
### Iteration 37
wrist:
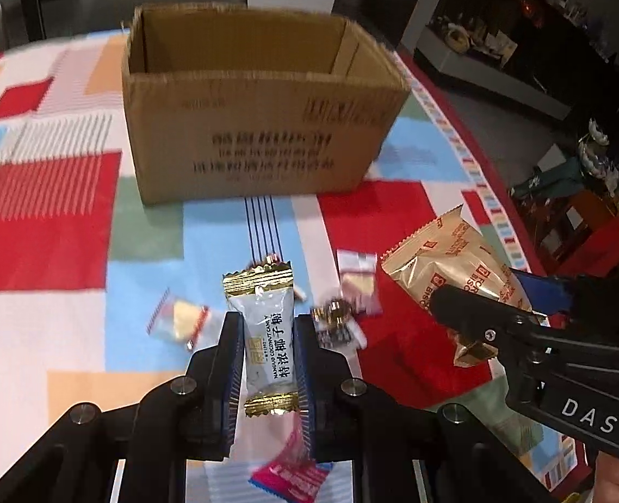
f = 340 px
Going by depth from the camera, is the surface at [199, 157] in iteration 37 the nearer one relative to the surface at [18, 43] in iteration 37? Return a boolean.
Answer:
True
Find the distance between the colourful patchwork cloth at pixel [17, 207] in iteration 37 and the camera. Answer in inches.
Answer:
That's 10.0 inches.

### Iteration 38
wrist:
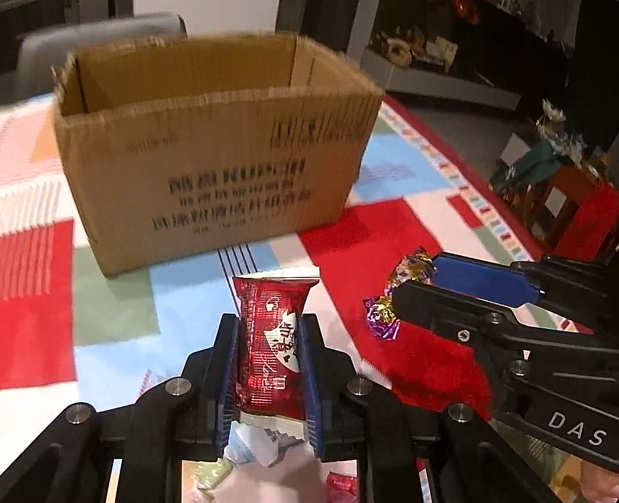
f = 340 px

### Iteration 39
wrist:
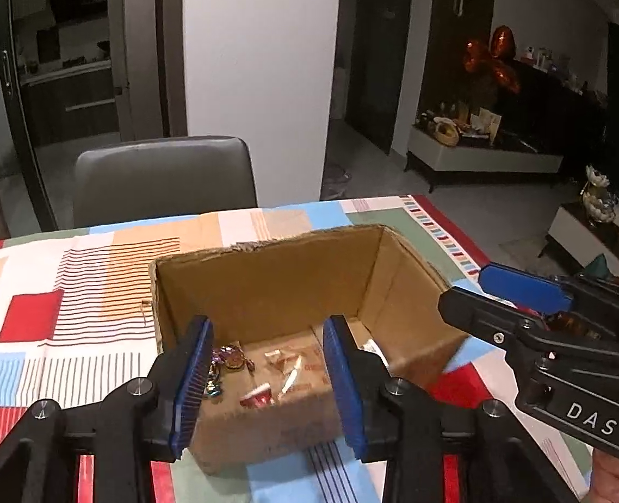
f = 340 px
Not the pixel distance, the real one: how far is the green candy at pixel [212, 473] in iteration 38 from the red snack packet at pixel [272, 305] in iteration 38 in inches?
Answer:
They're about 5.4 inches apart.

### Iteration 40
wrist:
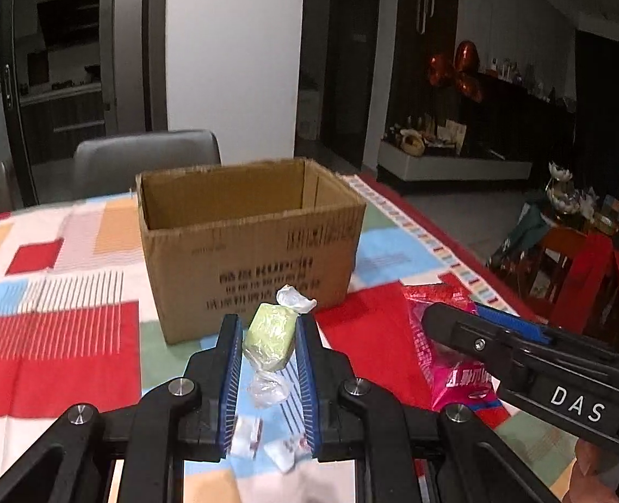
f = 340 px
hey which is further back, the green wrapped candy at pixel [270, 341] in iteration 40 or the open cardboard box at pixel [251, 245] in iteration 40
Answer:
It's the open cardboard box.

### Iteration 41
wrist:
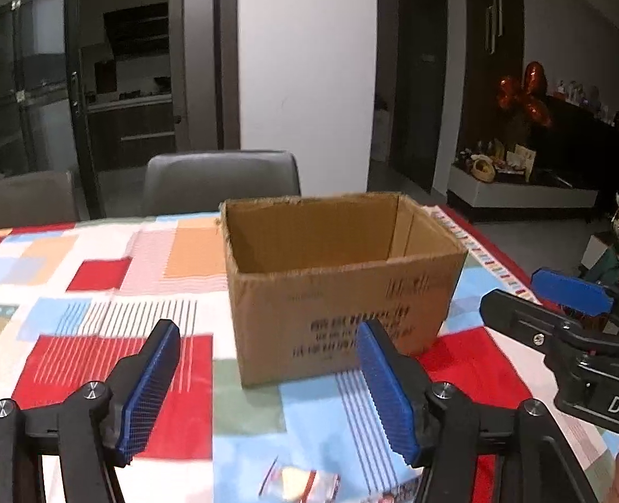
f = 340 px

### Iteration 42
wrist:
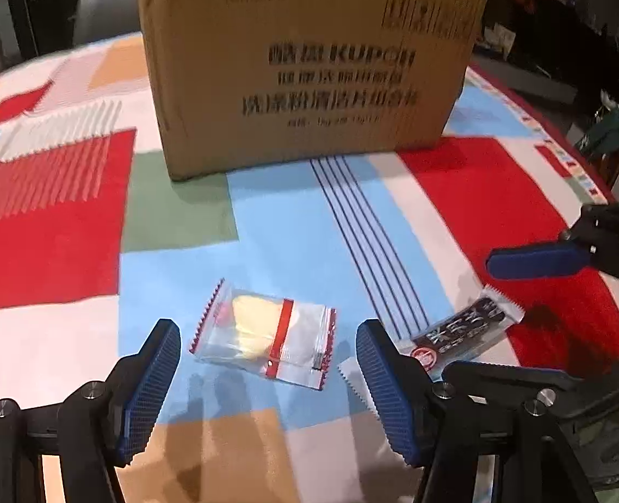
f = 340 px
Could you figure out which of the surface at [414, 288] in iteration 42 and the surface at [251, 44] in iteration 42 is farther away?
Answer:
Looks like the surface at [414, 288] in iteration 42.
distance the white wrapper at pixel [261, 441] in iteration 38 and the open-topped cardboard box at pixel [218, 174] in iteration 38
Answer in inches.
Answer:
Estimated: 7.2 inches.
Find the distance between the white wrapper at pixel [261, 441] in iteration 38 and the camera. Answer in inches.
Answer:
Roughly 7.5 inches.
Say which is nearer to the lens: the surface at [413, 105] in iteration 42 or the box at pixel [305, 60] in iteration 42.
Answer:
Looks like the box at pixel [305, 60] in iteration 42.
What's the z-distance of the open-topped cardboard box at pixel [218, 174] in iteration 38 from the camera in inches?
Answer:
Roughly 8.6 inches from the viewpoint.
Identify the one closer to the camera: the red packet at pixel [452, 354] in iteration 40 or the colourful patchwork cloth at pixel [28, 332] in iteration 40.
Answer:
That would be the red packet.
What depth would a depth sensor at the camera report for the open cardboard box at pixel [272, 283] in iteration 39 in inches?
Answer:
Depth: 12.7 inches.
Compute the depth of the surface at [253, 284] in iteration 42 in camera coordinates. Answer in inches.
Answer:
The depth is 7.0 inches.
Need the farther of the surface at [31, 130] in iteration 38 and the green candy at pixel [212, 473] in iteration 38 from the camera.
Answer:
The surface at [31, 130] in iteration 38 sits farther back.
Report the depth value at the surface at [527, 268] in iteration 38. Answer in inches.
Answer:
Around 5.5 inches.
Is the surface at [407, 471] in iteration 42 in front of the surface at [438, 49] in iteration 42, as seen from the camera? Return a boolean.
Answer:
True
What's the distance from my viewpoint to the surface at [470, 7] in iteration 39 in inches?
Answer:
It's about 71.4 inches away.
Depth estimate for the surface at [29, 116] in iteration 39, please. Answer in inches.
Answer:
Roughly 83.8 inches from the viewpoint.
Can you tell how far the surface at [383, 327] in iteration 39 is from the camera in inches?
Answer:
It's roughly 14.8 inches from the lens.
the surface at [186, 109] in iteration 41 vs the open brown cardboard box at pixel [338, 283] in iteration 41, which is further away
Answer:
That would be the surface at [186, 109] in iteration 41.
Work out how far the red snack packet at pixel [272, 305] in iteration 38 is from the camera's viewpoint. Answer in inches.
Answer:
The depth is 4.7 inches.
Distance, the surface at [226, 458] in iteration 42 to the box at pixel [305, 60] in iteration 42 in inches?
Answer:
I'd say 8.4 inches.
